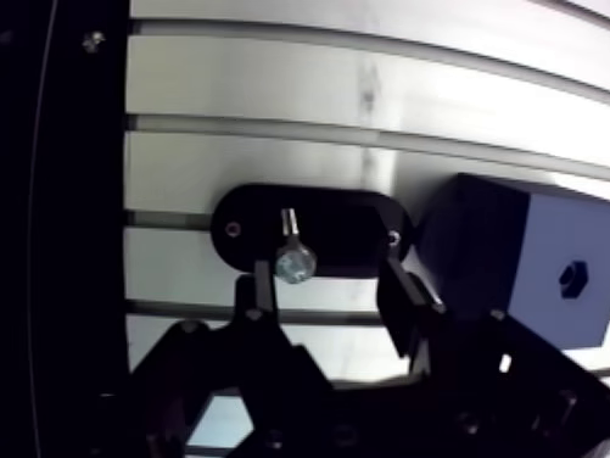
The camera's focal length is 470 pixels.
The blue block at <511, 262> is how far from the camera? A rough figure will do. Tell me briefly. Estimated at 19 centimetres.
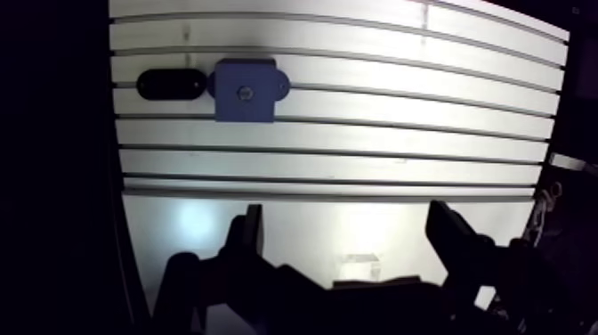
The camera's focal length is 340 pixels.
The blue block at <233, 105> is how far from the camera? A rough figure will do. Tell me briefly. Estimated at 42 centimetres.
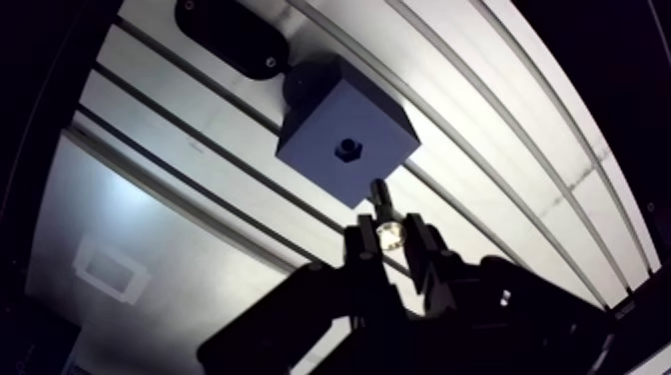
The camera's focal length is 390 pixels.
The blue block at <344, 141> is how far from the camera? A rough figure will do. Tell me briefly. Estimated at 27 centimetres.
